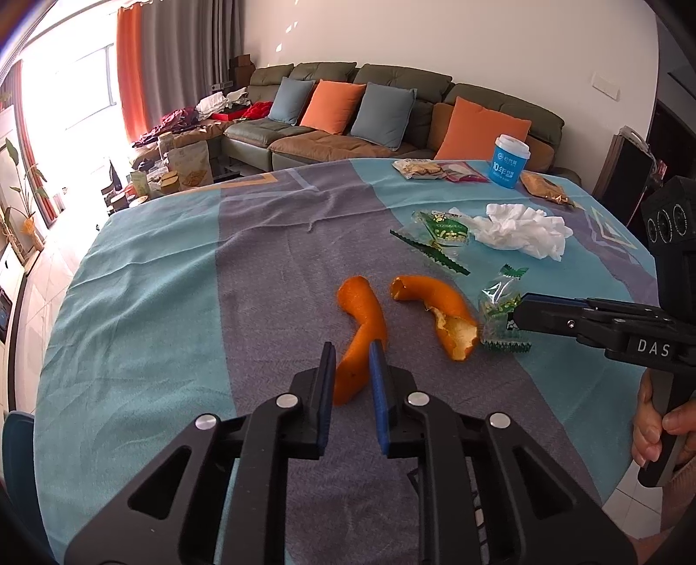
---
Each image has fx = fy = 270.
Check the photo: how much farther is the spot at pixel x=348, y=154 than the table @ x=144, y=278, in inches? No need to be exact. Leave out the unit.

42

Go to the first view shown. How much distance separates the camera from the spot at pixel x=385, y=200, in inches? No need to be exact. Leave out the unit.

11

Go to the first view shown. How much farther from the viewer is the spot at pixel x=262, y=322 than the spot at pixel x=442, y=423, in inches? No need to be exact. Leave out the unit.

4

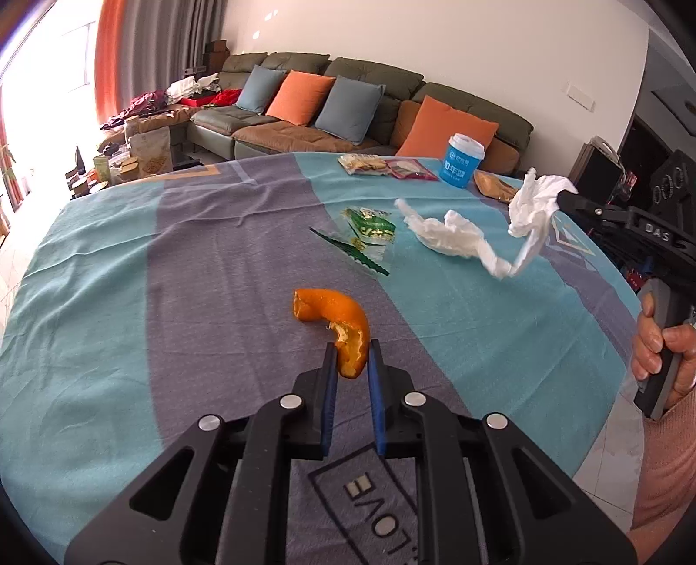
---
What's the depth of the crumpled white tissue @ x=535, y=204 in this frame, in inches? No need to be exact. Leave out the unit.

7

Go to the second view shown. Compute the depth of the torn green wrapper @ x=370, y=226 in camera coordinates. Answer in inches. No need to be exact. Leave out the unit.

8

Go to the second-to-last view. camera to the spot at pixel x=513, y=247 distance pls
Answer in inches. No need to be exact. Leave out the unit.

9

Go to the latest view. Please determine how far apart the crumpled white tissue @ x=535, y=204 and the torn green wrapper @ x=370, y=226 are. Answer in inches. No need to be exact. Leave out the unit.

6

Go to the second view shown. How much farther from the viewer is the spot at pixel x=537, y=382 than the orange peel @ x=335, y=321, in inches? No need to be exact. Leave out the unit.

1

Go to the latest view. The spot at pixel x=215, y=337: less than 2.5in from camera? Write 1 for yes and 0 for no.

0

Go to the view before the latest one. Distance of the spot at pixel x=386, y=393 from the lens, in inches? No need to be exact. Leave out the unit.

3

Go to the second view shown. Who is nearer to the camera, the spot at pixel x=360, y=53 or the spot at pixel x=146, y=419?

spot at pixel x=146, y=419

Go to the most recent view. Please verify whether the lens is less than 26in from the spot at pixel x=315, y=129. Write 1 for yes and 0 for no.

0

